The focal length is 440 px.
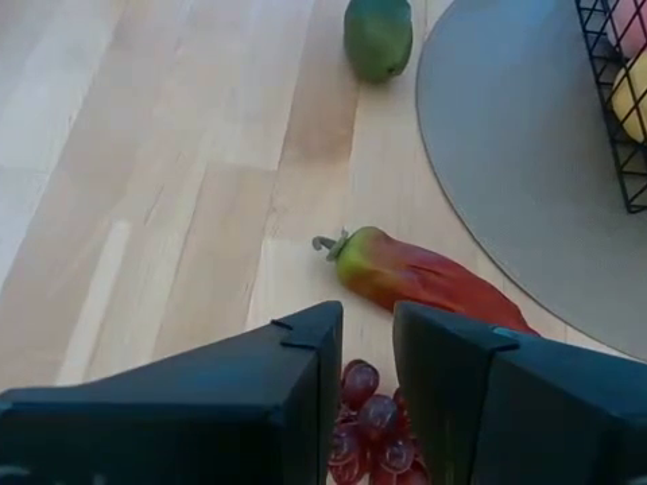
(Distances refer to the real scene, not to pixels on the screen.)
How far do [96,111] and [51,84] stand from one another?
0.04m

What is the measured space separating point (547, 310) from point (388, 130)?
0.17 metres

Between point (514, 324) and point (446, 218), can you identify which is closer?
point (514, 324)

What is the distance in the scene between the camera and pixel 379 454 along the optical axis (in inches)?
8.00

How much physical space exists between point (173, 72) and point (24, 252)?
164mm

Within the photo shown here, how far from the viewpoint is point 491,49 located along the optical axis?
0.37 meters

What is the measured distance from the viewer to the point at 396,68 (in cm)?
31.4

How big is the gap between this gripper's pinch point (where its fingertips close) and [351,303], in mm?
162

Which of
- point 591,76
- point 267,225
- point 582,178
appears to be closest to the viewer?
point 267,225

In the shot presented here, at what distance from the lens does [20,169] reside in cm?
28.4

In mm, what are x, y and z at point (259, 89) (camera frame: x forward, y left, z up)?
(330, 48, 115)

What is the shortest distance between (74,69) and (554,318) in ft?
1.24

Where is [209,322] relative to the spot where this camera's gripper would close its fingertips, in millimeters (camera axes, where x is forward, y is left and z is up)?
(149, 79, -27)

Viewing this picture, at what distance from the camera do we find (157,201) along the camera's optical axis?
285 mm

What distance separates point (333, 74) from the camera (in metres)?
0.34

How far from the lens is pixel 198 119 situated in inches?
12.38

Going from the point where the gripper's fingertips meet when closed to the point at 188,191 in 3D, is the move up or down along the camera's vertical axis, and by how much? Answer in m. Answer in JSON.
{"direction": "up", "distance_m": 0.053}

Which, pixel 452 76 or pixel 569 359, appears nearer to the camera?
pixel 569 359

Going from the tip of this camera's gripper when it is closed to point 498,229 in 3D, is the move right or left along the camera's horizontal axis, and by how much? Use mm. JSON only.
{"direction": "right", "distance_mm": 109}

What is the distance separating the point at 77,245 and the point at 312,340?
24.8 centimetres

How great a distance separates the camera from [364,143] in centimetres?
32.1

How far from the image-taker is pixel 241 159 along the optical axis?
1.000 feet

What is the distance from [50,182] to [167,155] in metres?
0.07

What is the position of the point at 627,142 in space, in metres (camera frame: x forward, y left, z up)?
(0.334, -0.237, 0.078)

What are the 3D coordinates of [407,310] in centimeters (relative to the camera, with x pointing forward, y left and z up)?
(10.0, -1.9, -1.6)

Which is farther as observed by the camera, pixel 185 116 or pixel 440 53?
pixel 440 53

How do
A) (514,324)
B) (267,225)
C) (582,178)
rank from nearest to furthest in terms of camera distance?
(514,324)
(267,225)
(582,178)
